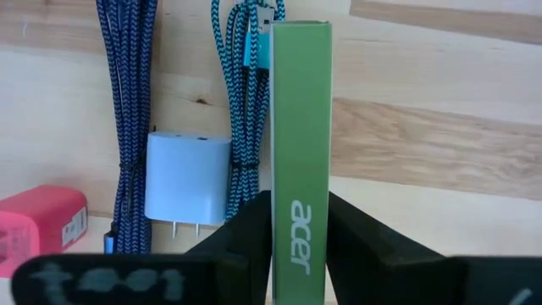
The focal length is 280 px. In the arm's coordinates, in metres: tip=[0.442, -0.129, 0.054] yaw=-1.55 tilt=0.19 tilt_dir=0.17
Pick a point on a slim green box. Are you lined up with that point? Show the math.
Slim green box: pixel (301, 144)
Going straight down, the gripper lands at: (298, 202)
Gap right in the image ≈ 0.000 m
Gap up in the image ≈ 0.028 m
Image right, in the arm's axes = (cos(yaw), sin(yaw)) = (cos(-1.55), sin(-1.55)) = (0.021, -1.000)
Image up, in the arm's axes = (-sin(yaw), cos(yaw)) = (1.000, 0.021)
Move = gap right × image right + gap up × image up = 0.000 × (0.021, -1.000) + 0.028 × (1.000, 0.021) = (0.028, 0.001) m
Target = tip + move = (0.442, -0.129) + (0.028, 0.001) = (0.470, -0.128) m
Length of the move = √(0.028² + 0.001²) = 0.028 m
Lined up (within 0.02 m)? 0.028 ≥ 0.02, so no
